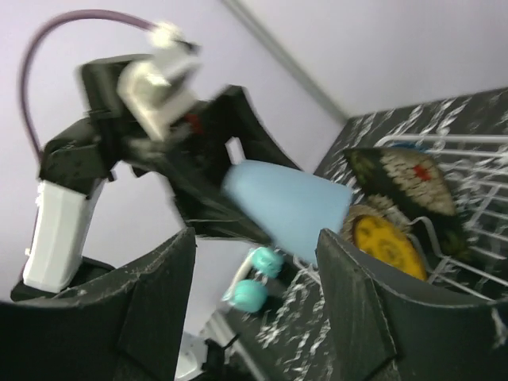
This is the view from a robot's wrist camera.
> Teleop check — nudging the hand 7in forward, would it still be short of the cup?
Nope
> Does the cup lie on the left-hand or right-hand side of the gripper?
Confirmed: right.
